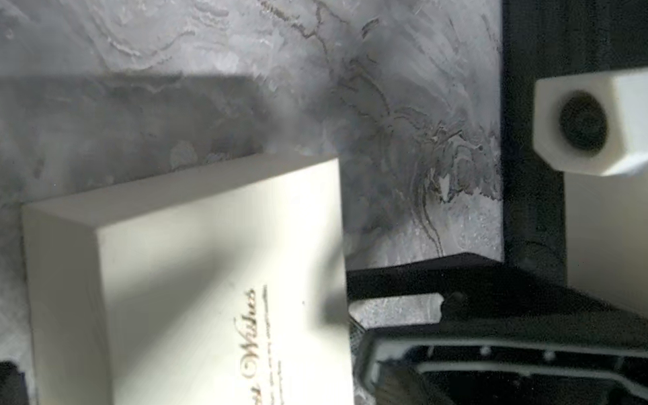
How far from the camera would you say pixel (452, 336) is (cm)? 15.2
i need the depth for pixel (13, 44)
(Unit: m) 0.088
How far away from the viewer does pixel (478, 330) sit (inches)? 6.1
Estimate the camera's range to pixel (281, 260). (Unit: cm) 13.0
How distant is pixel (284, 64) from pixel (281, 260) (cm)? 8.7
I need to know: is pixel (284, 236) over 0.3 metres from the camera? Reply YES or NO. NO
